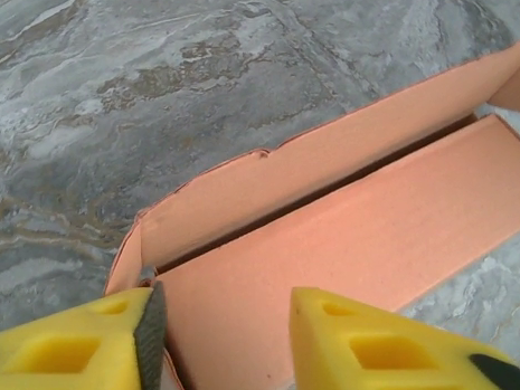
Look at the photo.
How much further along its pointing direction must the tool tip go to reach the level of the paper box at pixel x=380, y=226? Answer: I'd say 1.7 in.
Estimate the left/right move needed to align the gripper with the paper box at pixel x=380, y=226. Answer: Roughly 1.9 in right for the paper box at pixel x=380, y=226.
